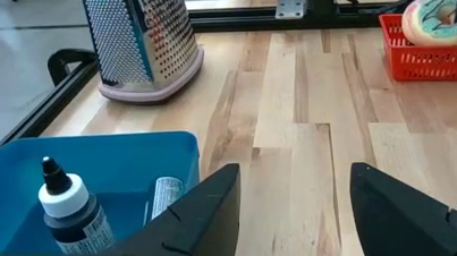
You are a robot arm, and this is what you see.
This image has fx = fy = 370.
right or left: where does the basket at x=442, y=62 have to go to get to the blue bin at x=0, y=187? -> left
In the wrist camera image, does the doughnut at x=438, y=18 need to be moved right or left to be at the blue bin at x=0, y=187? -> left
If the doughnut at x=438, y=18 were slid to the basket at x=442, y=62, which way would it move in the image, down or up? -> down
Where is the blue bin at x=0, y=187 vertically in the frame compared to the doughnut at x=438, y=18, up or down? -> down
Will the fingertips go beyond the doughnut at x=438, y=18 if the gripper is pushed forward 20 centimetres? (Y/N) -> N
